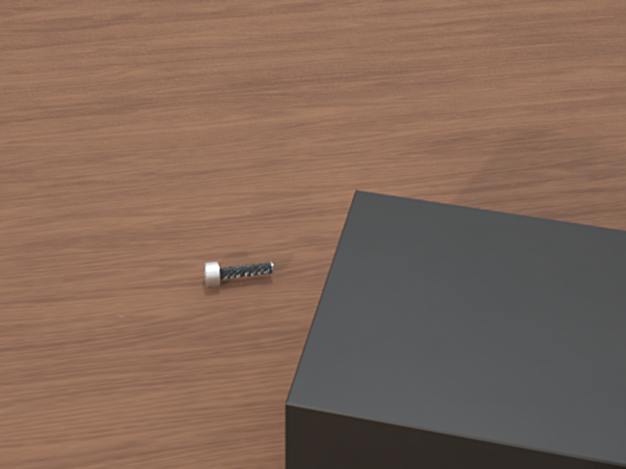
Query: Depth to the bolt near <234, 272>, please. Report lengths in millimeters.
Result: 688 millimeters
Query: From the camera's viewpoint, is the spot at pixel <562, 209> closer in than the spot at pixel <503, 73>?
Result: yes
Query: How far is it from the spot at pixel <469, 460> over to the bolt near <234, 272> in millimeters?
Result: 239 millimeters
Query: what depth is the spot at pixel <469, 460> at
Report lengths in millimeters.
Result: 492 millimeters
Query: So how far away from us is the spot at pixel <389, 288> in this picture in millimeters?
Result: 553 millimeters
